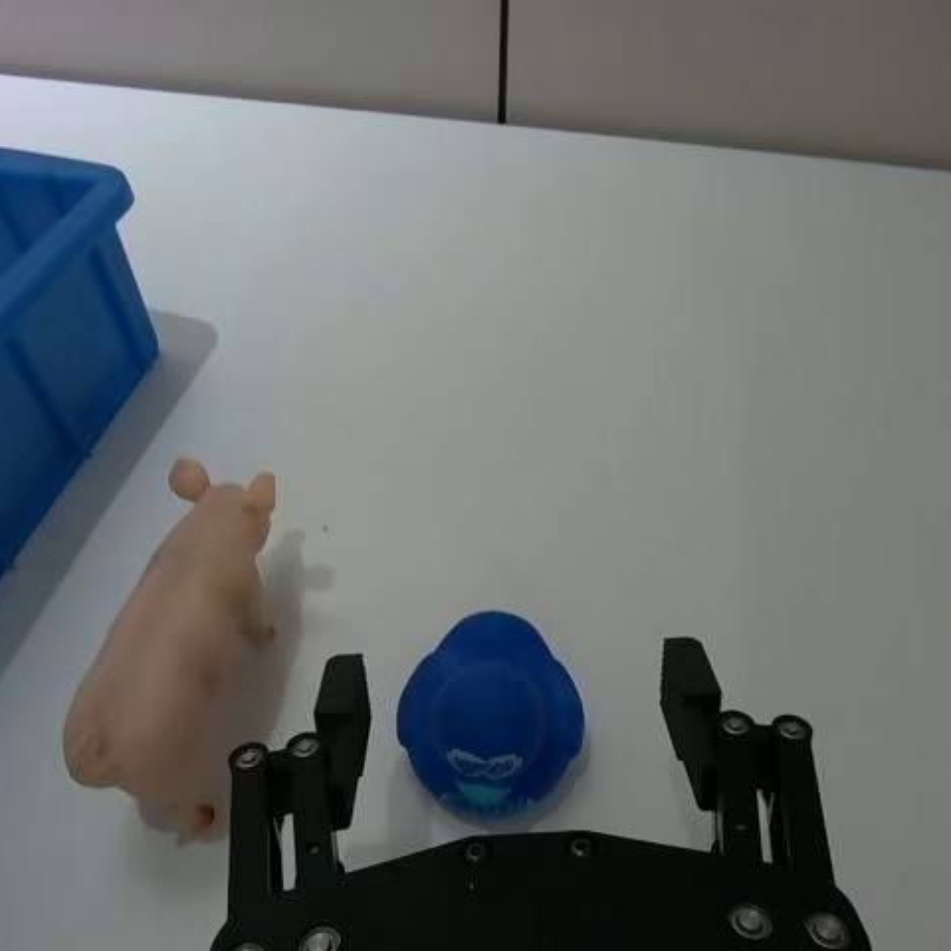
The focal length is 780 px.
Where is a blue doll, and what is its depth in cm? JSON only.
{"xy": [488, 704], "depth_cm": 18.6}
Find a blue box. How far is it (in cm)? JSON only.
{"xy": [8, 337], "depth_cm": 22.0}
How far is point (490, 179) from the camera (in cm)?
39.7
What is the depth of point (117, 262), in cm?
26.5
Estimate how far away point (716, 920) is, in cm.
10.0
